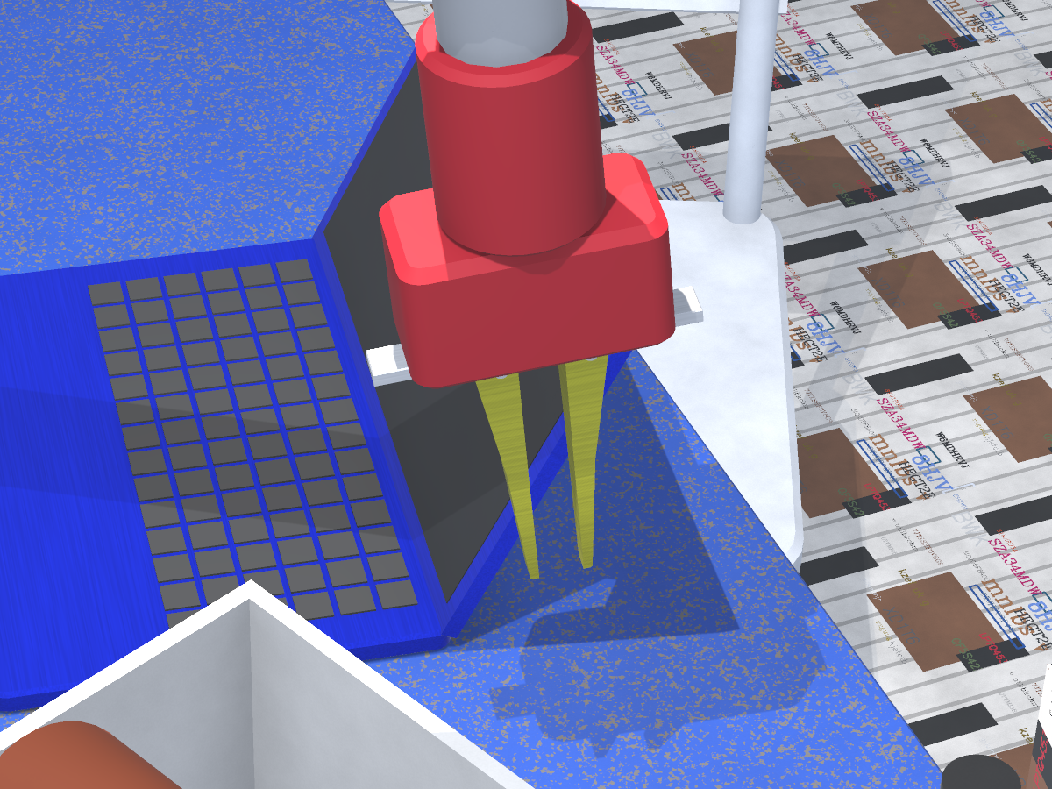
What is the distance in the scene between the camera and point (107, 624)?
1.528 meters

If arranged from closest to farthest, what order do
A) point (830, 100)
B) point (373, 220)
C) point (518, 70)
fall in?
1. point (518, 70)
2. point (373, 220)
3. point (830, 100)

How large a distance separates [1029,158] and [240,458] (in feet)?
6.370

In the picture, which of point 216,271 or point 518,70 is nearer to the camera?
point 518,70

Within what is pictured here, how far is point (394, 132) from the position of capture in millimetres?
1697

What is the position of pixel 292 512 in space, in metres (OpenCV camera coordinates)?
(-0.108, 0.054, 1.589)

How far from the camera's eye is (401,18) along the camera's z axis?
11.803 feet

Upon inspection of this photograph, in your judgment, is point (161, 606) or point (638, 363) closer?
point (161, 606)

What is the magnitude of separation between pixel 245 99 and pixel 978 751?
1.134 meters

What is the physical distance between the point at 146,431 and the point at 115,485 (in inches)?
1.57

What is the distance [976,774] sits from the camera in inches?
51.33

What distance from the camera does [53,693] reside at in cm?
149.7

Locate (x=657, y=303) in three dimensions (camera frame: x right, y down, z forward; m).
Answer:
(0.048, -0.033, 1.258)

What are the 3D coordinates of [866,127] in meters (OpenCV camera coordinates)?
(0.342, -0.268, 3.466)

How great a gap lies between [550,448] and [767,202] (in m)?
1.904

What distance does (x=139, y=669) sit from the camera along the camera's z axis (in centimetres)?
128.1

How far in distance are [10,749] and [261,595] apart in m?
0.133

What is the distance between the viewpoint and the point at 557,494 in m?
1.624

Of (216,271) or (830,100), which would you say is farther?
(830,100)

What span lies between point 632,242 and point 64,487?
0.451m

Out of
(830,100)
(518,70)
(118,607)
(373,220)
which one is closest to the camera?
(518,70)

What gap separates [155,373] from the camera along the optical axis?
1.666 meters

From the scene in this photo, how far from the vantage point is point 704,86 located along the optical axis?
138.41 inches
